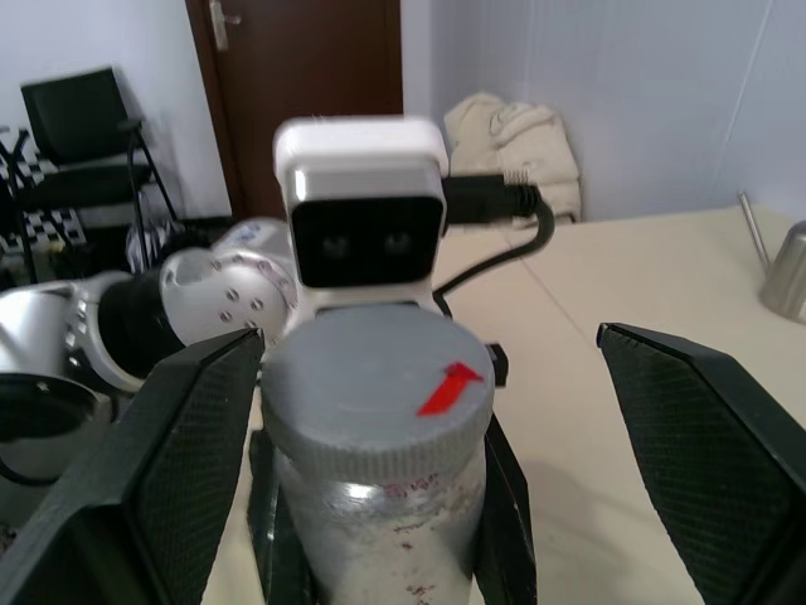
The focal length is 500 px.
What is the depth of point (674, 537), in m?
0.077
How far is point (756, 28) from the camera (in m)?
0.701
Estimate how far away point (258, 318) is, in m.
0.220
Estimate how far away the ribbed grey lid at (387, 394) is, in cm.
8.3
